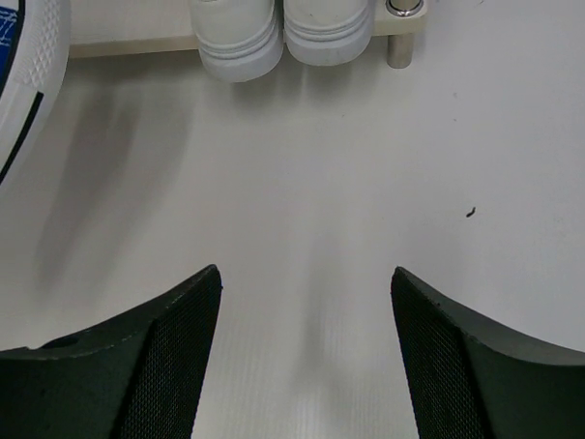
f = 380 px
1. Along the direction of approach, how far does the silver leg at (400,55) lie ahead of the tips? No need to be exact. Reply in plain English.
11 in more.
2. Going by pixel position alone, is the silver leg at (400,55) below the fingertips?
No.
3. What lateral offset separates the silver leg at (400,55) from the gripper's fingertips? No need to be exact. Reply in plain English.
Should be 3 in to the right.
